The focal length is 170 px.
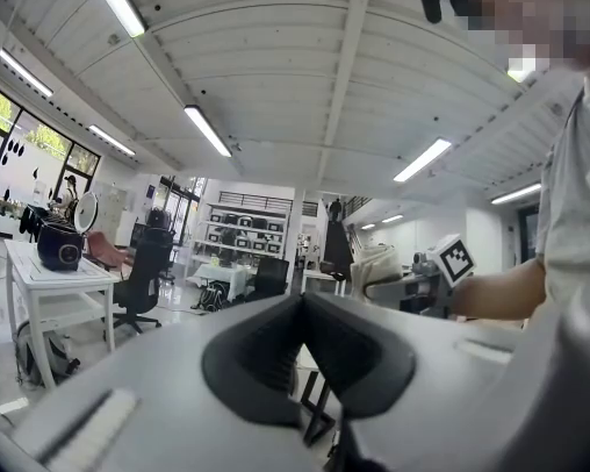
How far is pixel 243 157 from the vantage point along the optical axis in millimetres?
3396

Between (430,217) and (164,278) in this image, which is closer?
(164,278)

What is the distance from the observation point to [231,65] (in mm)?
1271

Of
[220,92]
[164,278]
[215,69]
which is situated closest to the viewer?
[215,69]

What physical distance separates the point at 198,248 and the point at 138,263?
9.804 feet

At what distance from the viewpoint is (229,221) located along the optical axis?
3631 mm

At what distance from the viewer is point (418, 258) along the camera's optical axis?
0.949 ft

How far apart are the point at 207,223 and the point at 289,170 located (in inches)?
87.93

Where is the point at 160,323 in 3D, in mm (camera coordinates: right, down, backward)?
(-1616, 1122, -1766)

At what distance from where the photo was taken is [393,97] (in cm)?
141.5

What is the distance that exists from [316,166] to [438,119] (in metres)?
2.37

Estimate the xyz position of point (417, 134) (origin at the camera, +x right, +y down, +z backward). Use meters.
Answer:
(1.746, -1.382, -1.894)

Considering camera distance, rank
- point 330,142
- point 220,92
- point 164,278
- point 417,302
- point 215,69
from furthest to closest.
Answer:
point 164,278 → point 330,142 → point 220,92 → point 215,69 → point 417,302

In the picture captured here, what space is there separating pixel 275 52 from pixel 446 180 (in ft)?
12.79

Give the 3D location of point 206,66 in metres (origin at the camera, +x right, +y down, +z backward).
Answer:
(-1.002, -1.814, -1.260)

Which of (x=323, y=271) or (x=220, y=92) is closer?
(x=220, y=92)

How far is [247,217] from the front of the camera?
3.65m

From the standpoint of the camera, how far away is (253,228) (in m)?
3.59

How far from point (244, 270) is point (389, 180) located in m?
3.56

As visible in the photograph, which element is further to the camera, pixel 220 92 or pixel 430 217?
pixel 430 217

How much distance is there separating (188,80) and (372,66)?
2112 mm

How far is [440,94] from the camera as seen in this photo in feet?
3.84

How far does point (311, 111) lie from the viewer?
1.90 metres
